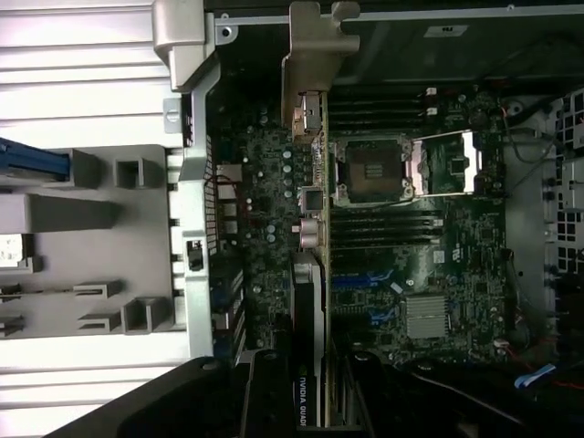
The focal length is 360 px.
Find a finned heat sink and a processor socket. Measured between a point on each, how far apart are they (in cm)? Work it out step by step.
Finned heat sink: at (424, 315), depth ≈ 38.4 cm
Processor socket: at (374, 168), depth ≈ 38.2 cm
Gap across the image ≈ 16.6 cm
Depth gap = 38.4 - 38.2 = 0.2 cm
Distance = √(gap across the image² + depth gap²) = √(16.6² + 0.2²) = 16.6 cm
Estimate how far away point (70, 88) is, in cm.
39.8
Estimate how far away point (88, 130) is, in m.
0.399
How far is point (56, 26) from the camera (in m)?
0.394
